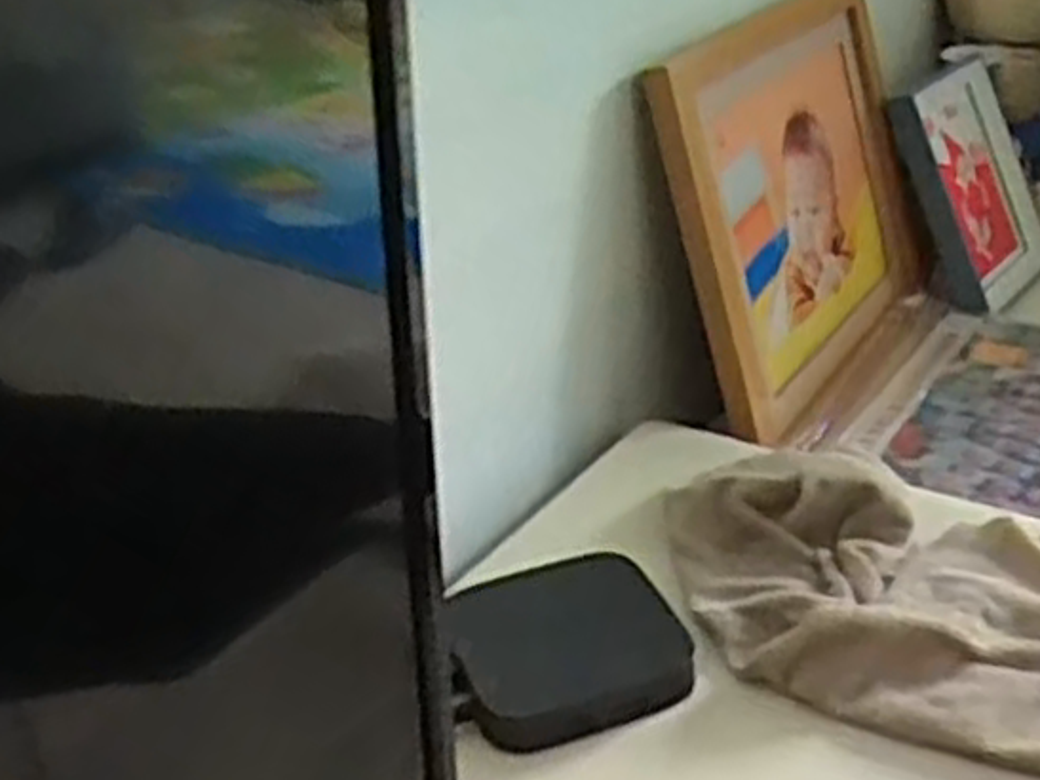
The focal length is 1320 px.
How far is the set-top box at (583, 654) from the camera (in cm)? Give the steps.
Endpoints: (455, 693), (683, 625)
Actual size ≈ 10.8 cm
Size in pixels = sqrt((683 - 455)^2 + (693 - 625)^2) = 238 px
Distance from the camera = focal length * actual size / size in pixels = 1320 * 10.8 / 238 = 59.9 cm
